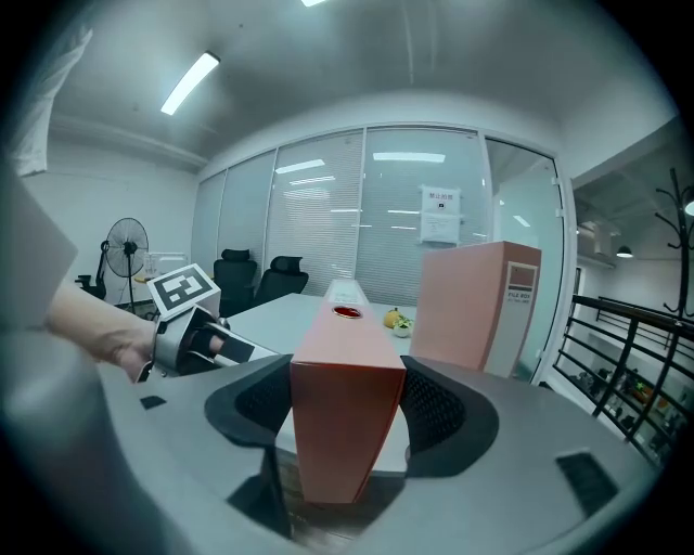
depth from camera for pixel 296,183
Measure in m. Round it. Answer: 1.6 metres
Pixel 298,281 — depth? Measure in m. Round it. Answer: 1.4 metres
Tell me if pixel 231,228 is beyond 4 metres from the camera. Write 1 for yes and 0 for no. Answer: 0
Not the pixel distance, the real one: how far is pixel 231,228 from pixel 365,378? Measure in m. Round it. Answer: 2.7 metres
